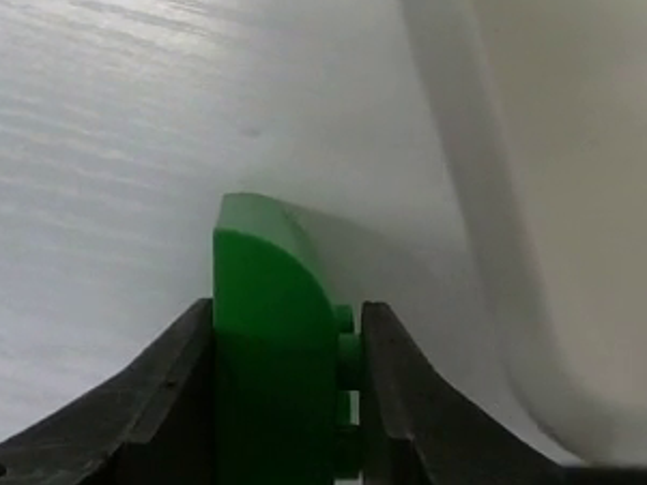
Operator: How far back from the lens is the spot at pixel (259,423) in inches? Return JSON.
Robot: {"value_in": 5.1}
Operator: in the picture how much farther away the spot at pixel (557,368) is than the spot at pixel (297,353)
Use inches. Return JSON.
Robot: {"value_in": 1.7}
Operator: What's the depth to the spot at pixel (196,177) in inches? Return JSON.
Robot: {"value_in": 6.3}
